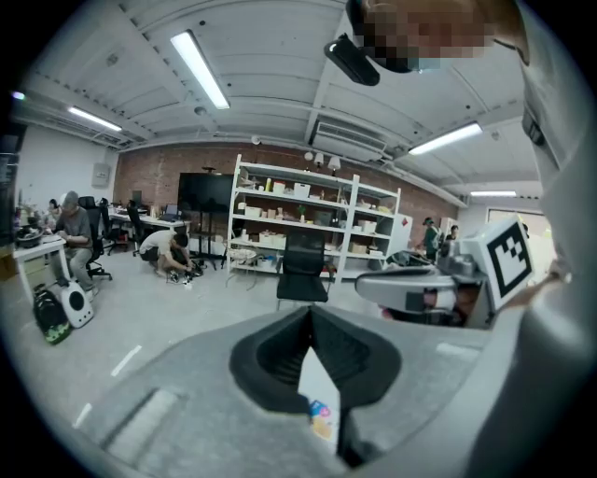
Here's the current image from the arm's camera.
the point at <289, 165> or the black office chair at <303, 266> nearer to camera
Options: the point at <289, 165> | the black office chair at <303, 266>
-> the black office chair at <303, 266>
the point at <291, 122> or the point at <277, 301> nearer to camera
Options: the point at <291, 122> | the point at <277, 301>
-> the point at <277, 301>
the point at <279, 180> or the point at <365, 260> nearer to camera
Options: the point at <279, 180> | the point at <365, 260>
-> the point at <279, 180>
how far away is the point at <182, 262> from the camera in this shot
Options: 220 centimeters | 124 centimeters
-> 220 centimeters
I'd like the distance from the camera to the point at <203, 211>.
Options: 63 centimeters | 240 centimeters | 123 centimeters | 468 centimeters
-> 240 centimeters
